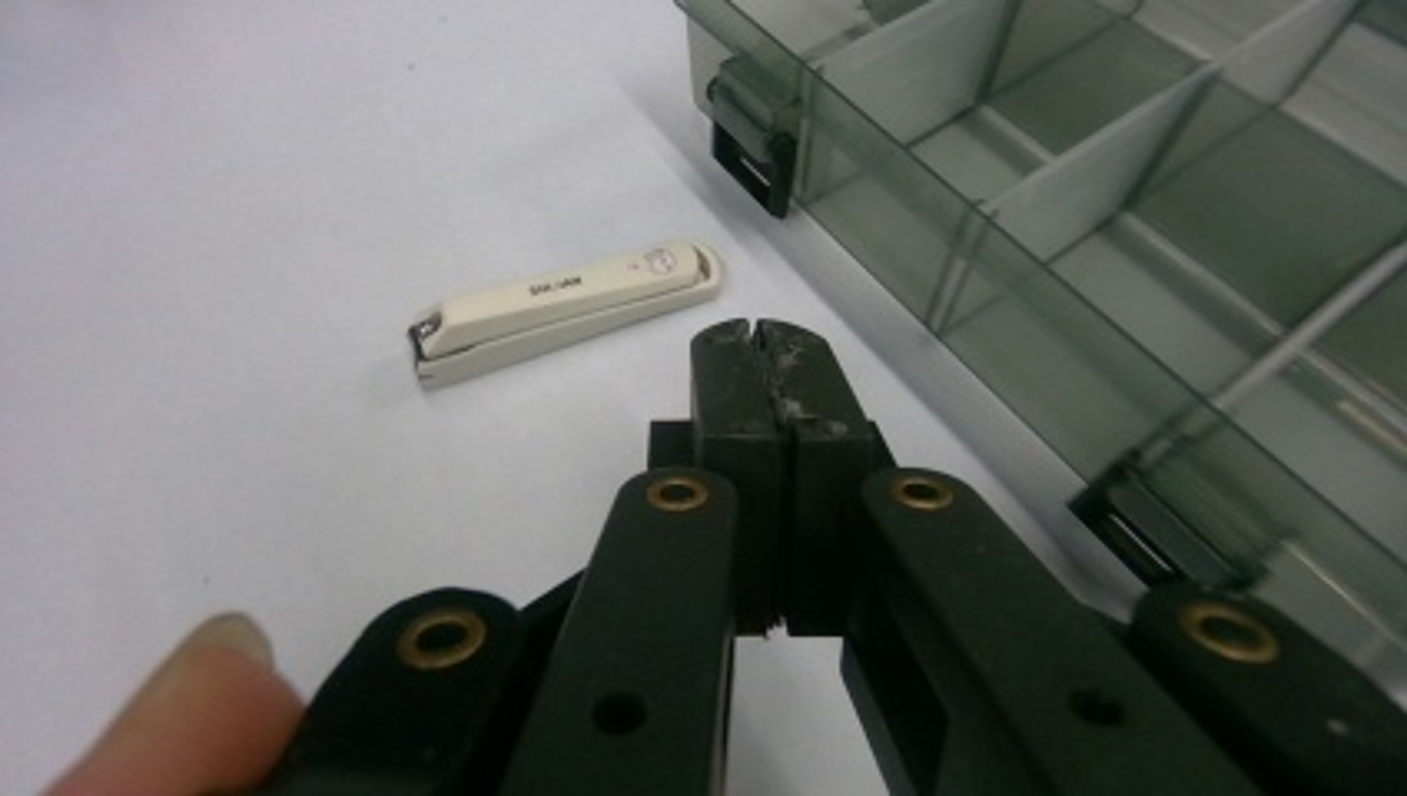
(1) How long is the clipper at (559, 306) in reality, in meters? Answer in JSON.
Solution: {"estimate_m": 0.071}
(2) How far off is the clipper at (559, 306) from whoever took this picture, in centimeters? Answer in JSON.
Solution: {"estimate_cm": 15.7}
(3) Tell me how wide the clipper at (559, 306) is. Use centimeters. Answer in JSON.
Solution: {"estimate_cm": 1.6}
